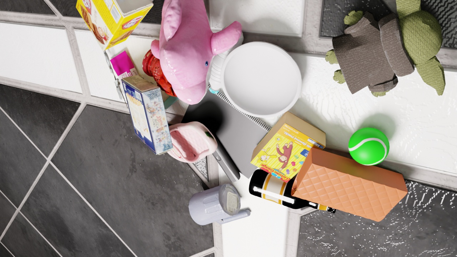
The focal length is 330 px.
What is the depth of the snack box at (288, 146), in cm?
64.6
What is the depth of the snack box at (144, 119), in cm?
72.5
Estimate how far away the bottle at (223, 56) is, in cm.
63.4
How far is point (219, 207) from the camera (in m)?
0.78
